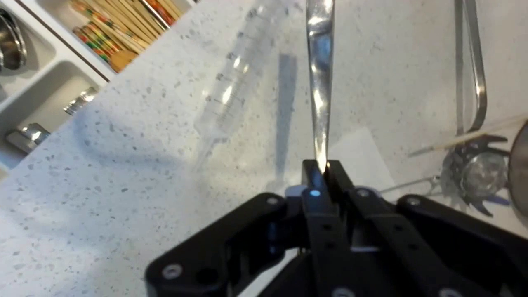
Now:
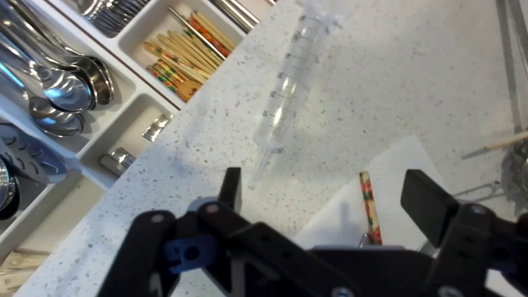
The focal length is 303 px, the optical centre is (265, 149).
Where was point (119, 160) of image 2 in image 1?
[32, 137]
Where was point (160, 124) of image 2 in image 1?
[87, 98]
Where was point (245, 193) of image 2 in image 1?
[181, 185]
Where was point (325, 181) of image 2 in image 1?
[272, 176]
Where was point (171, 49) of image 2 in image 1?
[106, 11]
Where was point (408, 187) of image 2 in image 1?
moved
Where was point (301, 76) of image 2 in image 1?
[254, 59]
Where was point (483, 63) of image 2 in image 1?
[436, 64]
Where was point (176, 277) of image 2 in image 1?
on the gripper
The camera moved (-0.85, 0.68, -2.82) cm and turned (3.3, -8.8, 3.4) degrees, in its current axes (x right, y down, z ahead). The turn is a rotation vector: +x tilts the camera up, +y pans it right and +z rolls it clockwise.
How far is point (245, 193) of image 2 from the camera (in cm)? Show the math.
Same point in image 1: (181, 185)
Lens distortion: small
With the camera's turn undone = (181, 185) rotated by (-3.3, 8.8, -3.4) degrees = (232, 205)
Parallax in x = 232 - 245 = -13 px
Pixels from centre = 232 - 265 = -33 px
Depth = (focal length * move right - pixels from centre * move ahead) / parallax = (303 * (-0.85) - (-33) * (-2.82)) / (-13) = (-257.55 - 93.06) / (-13) = -350.61 / (-13) = 27.0 cm
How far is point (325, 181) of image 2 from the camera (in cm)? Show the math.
Same point in image 1: (272, 176)
Lens distortion: small
With the camera's turn undone = (272, 176) rotated by (-3.3, 8.8, -3.4) degrees = (321, 192)
Parallax in y = 192 - 181 = 11 px
Pixels from centre = 192 - 149 = 43 px
Depth = (focal length * move down - pixels from centre * move ahead) / parallax = (303 * 0.68 - 43 * (-2.82)) / 11 = (206.04 - (-121.26)) / 11 = 327.3 / 11 = 29.8 cm
